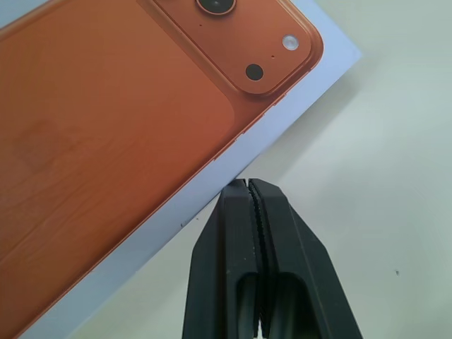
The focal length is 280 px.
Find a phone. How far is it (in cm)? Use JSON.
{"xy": [126, 93], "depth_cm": 9.5}
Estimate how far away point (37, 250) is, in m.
0.084
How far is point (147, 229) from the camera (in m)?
0.090
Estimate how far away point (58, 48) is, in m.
0.094
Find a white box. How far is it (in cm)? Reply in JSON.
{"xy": [74, 308], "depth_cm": 8.4}
